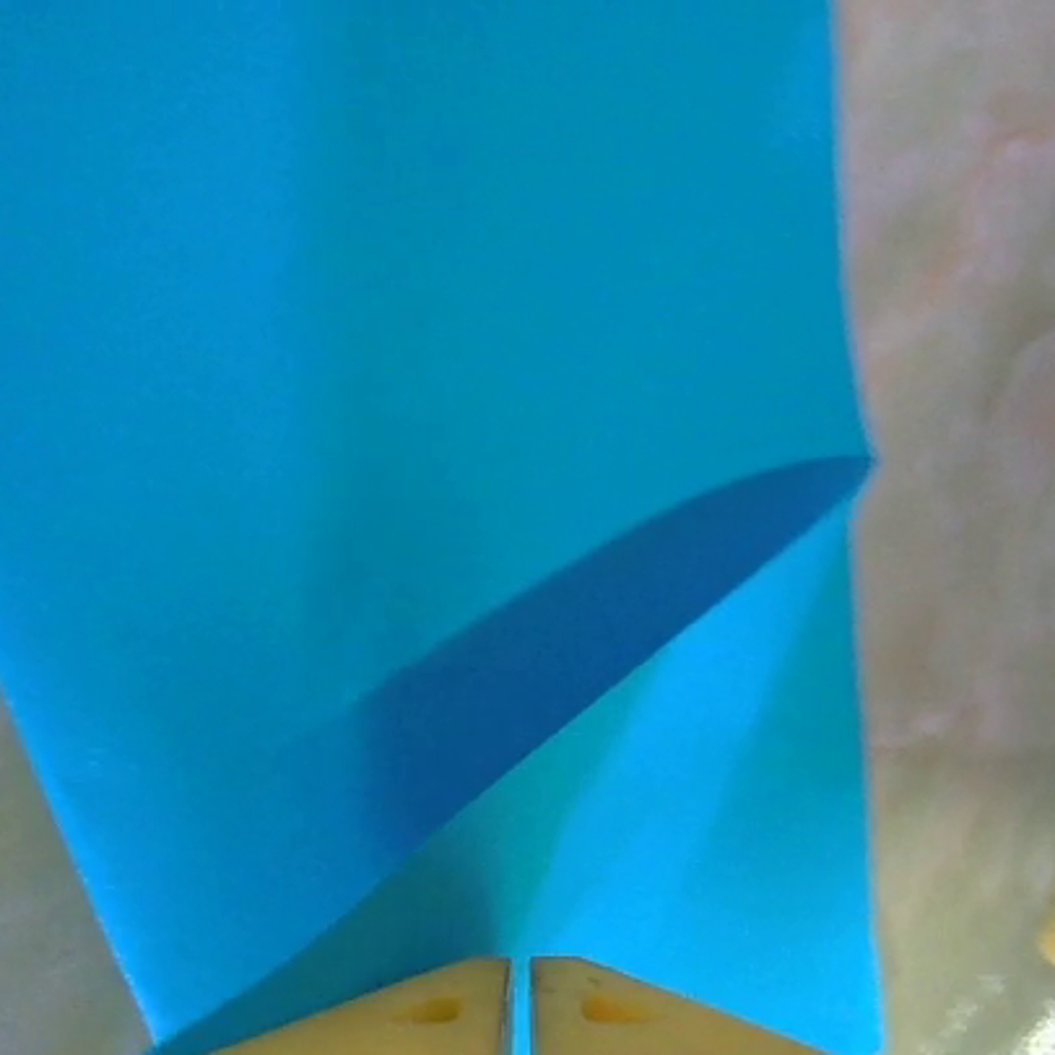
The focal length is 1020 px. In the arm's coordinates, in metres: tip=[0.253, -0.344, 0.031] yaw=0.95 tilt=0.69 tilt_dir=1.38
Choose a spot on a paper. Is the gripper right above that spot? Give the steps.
Paper: at (362, 370)
Where the gripper would land: (474, 907)
Gap right in the picture ≈ -0.009 m
Gap up in the picture ≈ 0.052 m
Picture right, in the arm's axes = (cos(yaw), sin(yaw)) = (cos(0.95), sin(0.95)) = (0.582, 0.813)
Picture up, in the arm's axes = (-sin(yaw), cos(yaw)) = (-0.813, 0.582)
Move = gap right × picture right + gap up × picture up = -0.009 × (0.582, 0.813) + 0.052 × (-0.813, 0.582) = (-0.048, 0.023) m
Target = tip + move = (0.253, -0.344) + (-0.048, 0.023) = (0.205, -0.321) m
Length of the move = √((-0.048)² + 0.023²) = 0.053 m
Lined up (within 0.02 m)? 0.053 ≥ 0.02, so no
